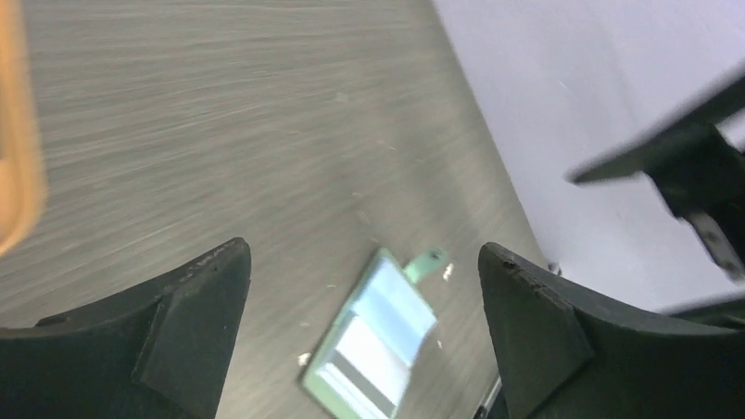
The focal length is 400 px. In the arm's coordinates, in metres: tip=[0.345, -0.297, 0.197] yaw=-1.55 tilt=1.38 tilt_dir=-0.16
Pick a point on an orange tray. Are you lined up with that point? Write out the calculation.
Orange tray: pixel (10, 180)
Where the gripper would land if it went straight down: (176, 307)
Offset right in the image ~ -0.105 m
Offset up in the image ~ 0.053 m
Image right, in the arm's axes = (cos(yaw), sin(yaw)) = (cos(-1.55), sin(-1.55)) = (0.021, -1.000)
Image up, in the arm's axes = (-sin(yaw), cos(yaw)) = (1.000, 0.021)
Move = offset right * image right + offset up * image up = -0.105 * (0.021, -1.000) + 0.053 * (1.000, 0.021) = (0.051, 0.106) m
Goal = tip + move = (0.345, -0.297) + (0.051, 0.106) = (0.396, -0.191) m
Length of the move = sqrt(0.051**2 + 0.106**2) = 0.118 m
Lined up (within 0.02 m)? 0.118 >= 0.02, so no
